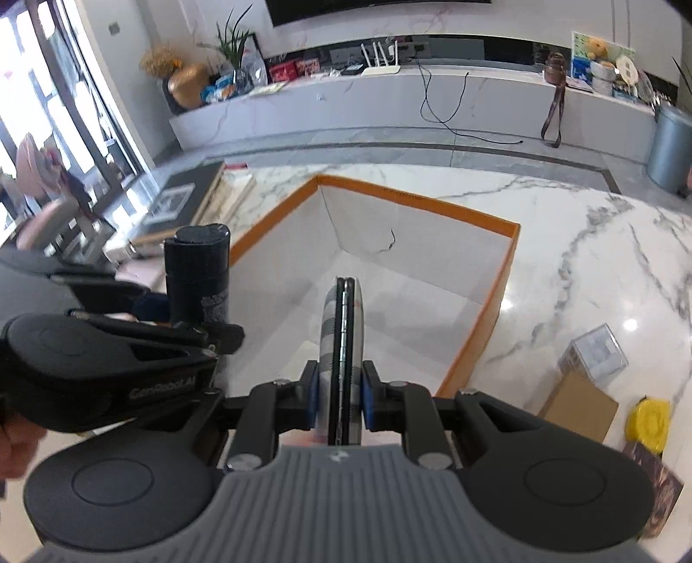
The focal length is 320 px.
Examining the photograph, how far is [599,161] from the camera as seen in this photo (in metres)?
1.074

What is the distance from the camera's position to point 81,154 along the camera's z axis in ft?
5.846

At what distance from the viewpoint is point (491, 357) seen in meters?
0.275

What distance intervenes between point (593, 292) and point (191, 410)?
0.386 m

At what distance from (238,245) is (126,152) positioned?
8.413 ft

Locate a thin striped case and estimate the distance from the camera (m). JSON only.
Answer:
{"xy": [343, 329], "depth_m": 0.126}

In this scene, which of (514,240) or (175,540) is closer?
(175,540)

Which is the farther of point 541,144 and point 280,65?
point 280,65

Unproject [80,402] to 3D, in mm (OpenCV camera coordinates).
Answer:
(-71, 30, 63)

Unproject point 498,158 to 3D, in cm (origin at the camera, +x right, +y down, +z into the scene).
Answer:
(68.1, -57.9, 120.0)

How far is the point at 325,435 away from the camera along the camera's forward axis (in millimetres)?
107

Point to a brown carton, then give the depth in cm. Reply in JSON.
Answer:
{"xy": [580, 405], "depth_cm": 18.4}

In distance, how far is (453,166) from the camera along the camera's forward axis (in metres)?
1.217

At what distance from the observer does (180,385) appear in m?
0.101

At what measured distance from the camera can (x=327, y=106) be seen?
1548 mm

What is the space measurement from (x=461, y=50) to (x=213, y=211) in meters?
1.590

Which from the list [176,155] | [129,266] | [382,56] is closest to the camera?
[129,266]

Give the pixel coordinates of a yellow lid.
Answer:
(649,425)

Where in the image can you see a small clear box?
[595,353]

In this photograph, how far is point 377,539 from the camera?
0.037m

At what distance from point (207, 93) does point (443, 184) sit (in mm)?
2029
